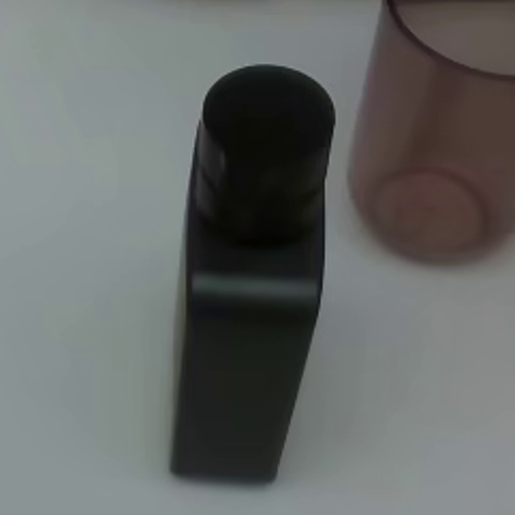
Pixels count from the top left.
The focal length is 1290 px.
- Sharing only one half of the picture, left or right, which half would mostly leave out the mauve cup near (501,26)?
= left
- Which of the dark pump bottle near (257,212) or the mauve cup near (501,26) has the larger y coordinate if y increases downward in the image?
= the dark pump bottle
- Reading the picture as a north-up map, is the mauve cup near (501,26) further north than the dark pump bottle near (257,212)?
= yes
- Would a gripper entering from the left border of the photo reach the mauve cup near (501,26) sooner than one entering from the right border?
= no
